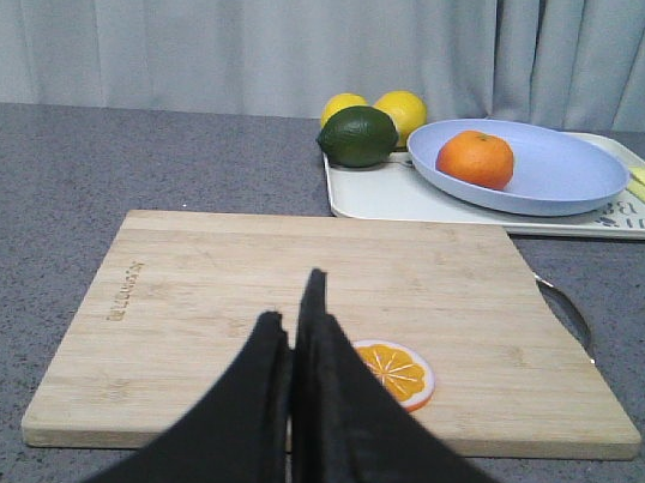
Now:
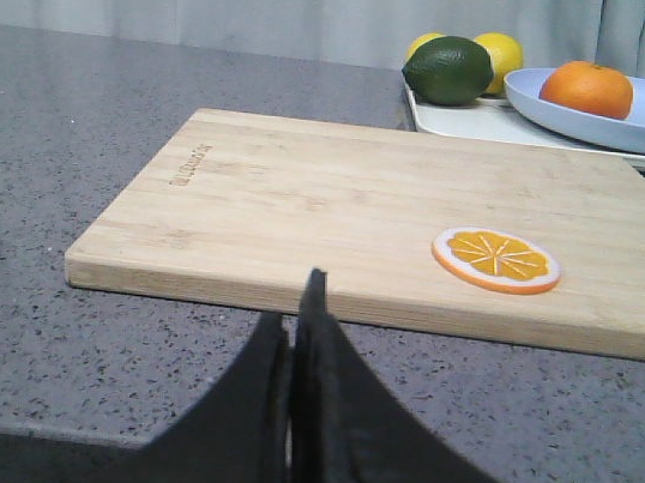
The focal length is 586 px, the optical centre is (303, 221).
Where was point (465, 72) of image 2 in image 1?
[372, 140]
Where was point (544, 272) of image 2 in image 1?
[421, 387]
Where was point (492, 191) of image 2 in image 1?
[388, 287]
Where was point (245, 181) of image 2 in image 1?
[174, 306]
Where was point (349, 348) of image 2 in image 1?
on the gripper
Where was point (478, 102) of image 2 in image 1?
[389, 159]
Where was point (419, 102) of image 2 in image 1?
[334, 167]
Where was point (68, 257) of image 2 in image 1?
[24, 424]
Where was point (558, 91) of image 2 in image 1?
[450, 163]
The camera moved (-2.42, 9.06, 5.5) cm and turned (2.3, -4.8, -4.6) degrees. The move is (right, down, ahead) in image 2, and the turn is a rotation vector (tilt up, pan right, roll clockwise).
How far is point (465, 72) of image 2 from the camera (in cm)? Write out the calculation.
Same point in image 1: (372, 140)
Lens distortion: small
Corrected for the turn = (372, 140) rotated by (-2.3, 4.8, 4.6) degrees = (427, 171)
Parallax in y = 171 - 72 = 99 px
Pixels from centre = 171 - 221 = -50 px
Depth = (focal length * move down - pixels from centre * move ahead) / parallax = (586 * 9.06 - (-50) * 5.5) / 99 = (5309.16 - (-275)) / 99 = 5584.16 / 99 = 56.4 cm
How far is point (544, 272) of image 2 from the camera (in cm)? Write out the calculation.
Same point in image 1: (421, 387)
Lens distortion: small
Corrected for the turn = (421, 387) rotated by (-2.3, 4.8, 4.6) degrees = (460, 428)
Parallax in y = 428 - 272 = 156 px
Pixels from centre = 428 - 221 = 207 px
Depth = (focal length * move down - pixels from centre * move ahead) / parallax = (586 * 9.06 - 207 * 5.5) / 156 = (5309.16 - 1138.5) / 156 = 4170.66 / 156 = 26.7 cm
